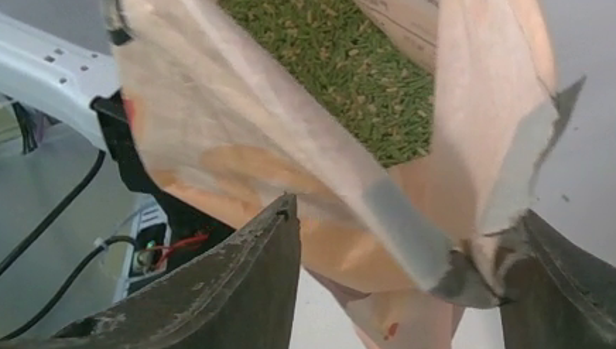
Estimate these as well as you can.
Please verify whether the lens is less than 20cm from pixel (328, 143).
Yes.
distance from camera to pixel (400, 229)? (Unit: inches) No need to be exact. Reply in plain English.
In camera coordinates, pixel (400, 229) has a depth of 4in.
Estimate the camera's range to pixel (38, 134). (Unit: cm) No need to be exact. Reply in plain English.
The distance from the camera to pixel (38, 134) is 81cm.
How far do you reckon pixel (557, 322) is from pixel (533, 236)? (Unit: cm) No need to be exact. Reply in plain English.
distance from pixel (557, 322) to pixel (533, 236) is roughly 3cm
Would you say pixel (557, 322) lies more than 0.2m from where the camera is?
No.
